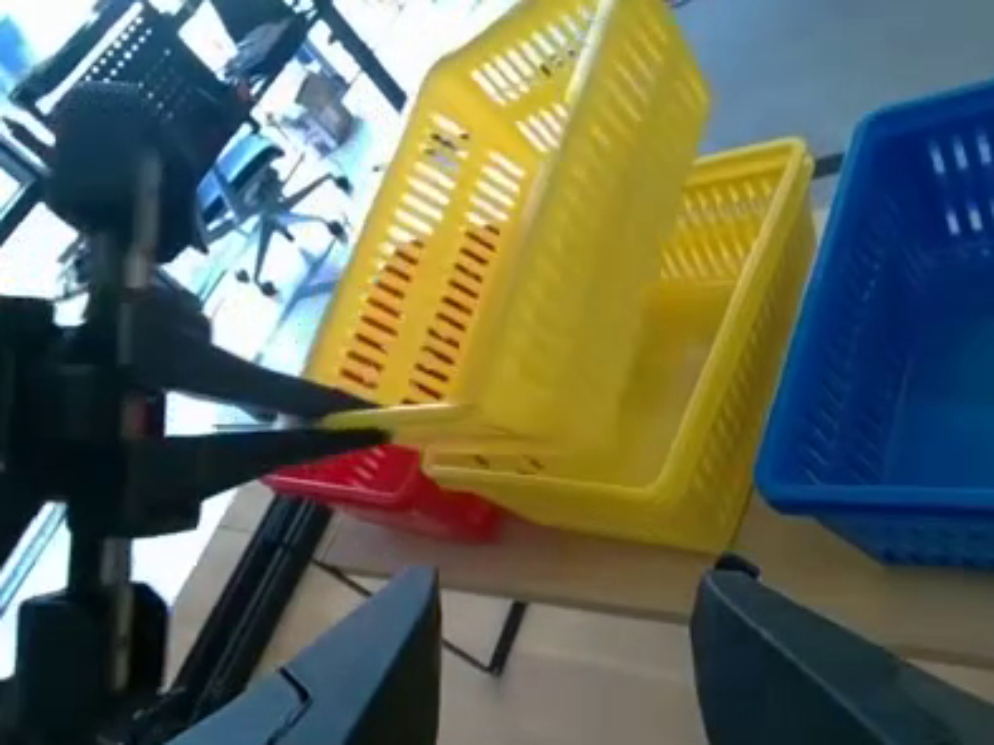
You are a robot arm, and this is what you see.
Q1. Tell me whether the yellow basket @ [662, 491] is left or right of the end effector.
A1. From what I can see, right.

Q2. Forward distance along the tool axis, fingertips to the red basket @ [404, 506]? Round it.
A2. The red basket @ [404, 506] is 23 centimeters ahead.

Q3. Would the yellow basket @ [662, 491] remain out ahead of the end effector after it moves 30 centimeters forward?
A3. No

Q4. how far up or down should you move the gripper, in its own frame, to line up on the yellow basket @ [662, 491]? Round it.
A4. The gripper should go 4 centimeters down.

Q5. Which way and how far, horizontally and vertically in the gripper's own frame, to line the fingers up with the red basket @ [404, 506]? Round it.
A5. Move 5 centimeters to the left and 9 centimeters down.

